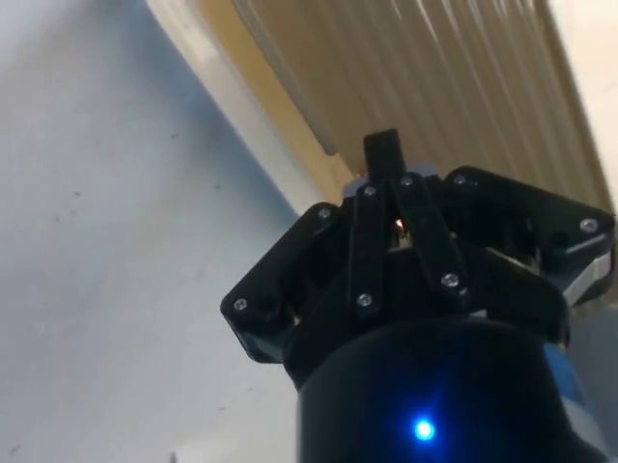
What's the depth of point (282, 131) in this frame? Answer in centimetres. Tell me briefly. 34.2 centimetres or so.
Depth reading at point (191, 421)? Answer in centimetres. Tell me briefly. Somewhere near 61.4 centimetres.
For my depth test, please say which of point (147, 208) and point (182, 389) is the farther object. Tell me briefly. The more distant is point (182, 389).
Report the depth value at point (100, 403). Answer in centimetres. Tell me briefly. Estimated at 57.5 centimetres.
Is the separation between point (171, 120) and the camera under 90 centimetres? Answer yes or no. yes
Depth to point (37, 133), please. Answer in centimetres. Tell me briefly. 44.0 centimetres or so.
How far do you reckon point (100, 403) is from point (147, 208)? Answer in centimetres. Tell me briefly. Looks like 21.4 centimetres.
